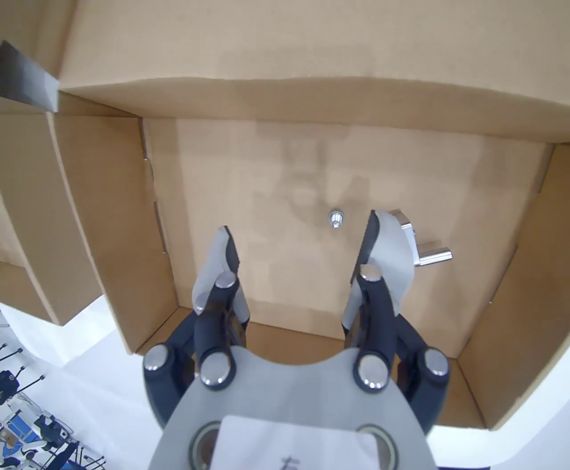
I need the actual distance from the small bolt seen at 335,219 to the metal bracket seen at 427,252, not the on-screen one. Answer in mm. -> 73 millimeters.
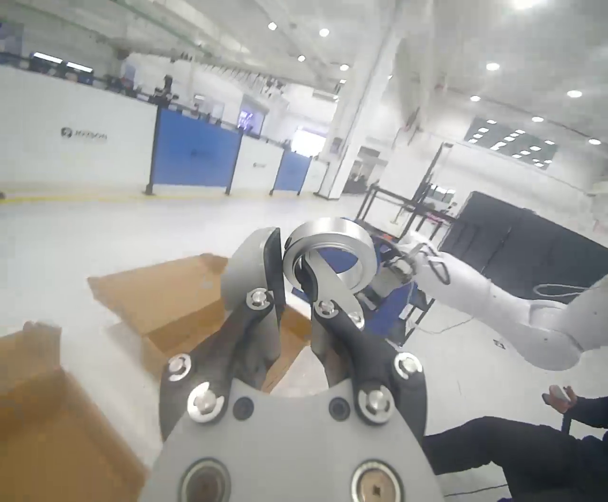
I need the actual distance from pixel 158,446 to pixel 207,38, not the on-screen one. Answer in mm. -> 7287 millimeters.
